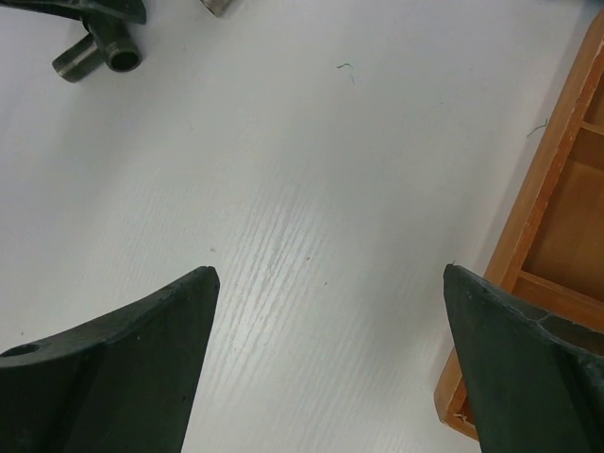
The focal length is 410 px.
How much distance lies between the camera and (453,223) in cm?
25.7

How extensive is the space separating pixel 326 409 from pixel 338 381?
20 millimetres

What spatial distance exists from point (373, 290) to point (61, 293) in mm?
235

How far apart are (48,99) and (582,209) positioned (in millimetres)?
399

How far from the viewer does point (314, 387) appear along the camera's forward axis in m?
0.269

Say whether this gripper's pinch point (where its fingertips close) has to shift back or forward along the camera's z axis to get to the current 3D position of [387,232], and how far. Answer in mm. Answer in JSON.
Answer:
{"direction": "forward", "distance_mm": 118}

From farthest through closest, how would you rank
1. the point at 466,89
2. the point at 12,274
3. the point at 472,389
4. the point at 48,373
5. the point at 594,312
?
the point at 12,274, the point at 466,89, the point at 594,312, the point at 472,389, the point at 48,373

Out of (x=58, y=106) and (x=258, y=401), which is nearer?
(x=258, y=401)

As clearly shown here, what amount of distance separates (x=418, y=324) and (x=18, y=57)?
1.246ft

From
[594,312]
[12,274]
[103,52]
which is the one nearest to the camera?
[594,312]

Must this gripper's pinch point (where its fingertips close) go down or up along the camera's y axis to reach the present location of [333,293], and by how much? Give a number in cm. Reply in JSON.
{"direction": "down", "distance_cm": 2.7}

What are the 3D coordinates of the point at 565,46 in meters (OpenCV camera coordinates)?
(0.171, -0.116, 0.250)

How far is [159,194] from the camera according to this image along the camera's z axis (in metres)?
0.309

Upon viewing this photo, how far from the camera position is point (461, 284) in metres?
0.124

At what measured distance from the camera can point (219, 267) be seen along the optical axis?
29.3 centimetres

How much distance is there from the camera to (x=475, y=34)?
26.4 cm

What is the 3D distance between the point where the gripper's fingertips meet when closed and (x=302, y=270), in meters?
0.130

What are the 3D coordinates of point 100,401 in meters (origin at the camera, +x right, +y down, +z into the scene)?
(-0.037, 0.033, 0.078)

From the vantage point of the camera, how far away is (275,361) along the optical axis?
0.277m

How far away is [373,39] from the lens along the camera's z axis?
11.07 inches

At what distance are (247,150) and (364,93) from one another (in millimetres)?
91

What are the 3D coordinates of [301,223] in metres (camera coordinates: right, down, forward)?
(0.001, -0.002, 0.281)

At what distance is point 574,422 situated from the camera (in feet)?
0.215

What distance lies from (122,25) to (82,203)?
0.136 metres

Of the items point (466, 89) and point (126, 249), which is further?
point (126, 249)

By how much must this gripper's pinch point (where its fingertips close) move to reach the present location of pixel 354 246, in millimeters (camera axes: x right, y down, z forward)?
(26, -4, 122)

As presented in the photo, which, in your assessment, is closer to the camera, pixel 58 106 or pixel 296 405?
pixel 296 405
